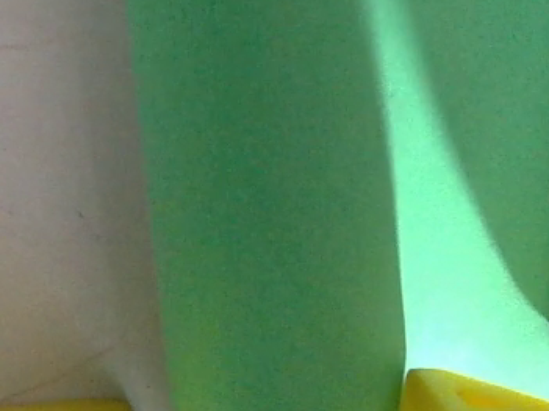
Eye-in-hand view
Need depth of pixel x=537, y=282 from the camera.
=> That's 10.2 cm.
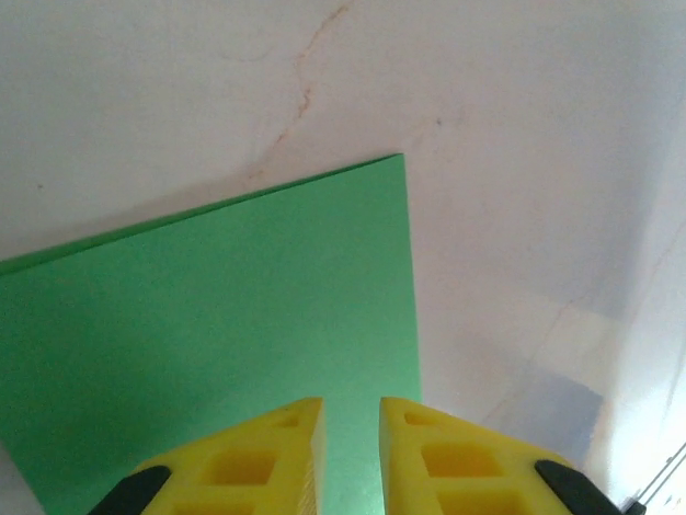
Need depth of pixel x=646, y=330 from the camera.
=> That's 29.1 cm.
